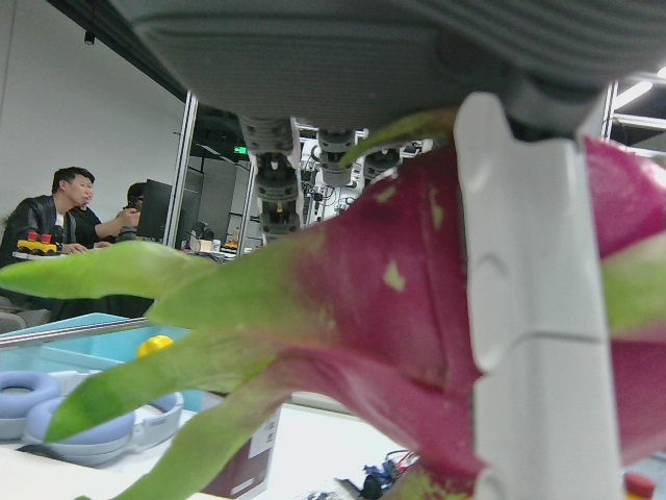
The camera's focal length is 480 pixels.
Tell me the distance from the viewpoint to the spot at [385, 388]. 0.102 m
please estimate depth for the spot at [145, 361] 0.158 m
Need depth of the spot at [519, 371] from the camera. 0.070 m
